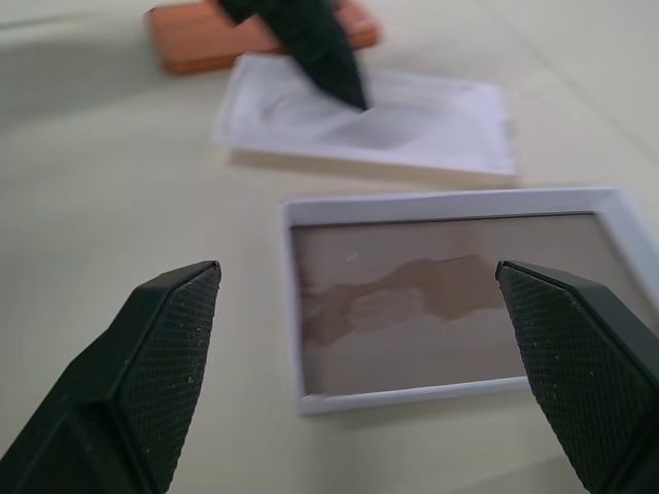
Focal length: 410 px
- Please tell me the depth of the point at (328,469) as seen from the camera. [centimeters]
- 13.6 centimeters
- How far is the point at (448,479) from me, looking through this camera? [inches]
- 5.1 inches
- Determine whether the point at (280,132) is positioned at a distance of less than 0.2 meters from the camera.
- no
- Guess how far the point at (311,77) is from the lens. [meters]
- 0.221 meters
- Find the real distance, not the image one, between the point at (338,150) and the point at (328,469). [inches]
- 6.6 inches
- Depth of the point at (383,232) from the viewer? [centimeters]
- 20.7 centimeters
